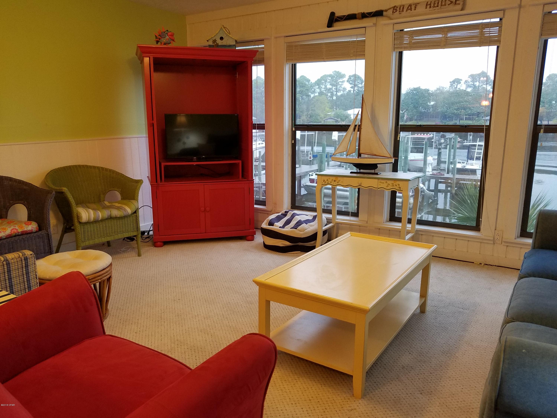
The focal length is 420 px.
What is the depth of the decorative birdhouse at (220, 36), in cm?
402.2
